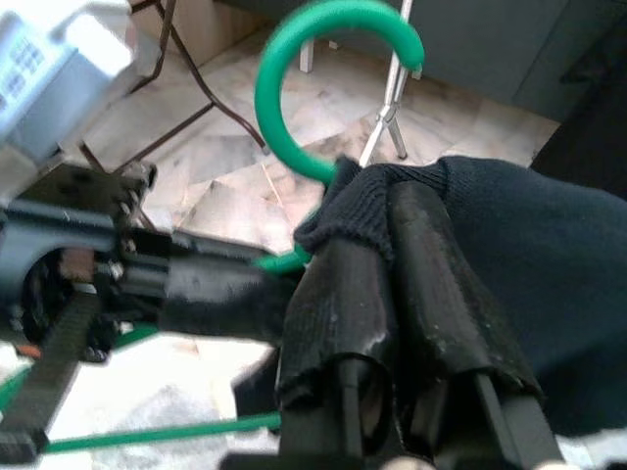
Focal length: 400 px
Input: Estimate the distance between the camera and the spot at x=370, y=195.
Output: 75 mm.
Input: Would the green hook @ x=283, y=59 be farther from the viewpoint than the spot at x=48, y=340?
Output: No.
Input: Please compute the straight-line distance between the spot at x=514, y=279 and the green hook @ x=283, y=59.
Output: 87 mm.
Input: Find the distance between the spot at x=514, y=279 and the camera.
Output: 114 mm.
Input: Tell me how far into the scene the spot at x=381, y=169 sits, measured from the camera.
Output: 88 mm.
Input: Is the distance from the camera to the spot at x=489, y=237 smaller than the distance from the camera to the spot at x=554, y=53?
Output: Yes.
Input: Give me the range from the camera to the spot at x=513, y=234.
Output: 109 mm.
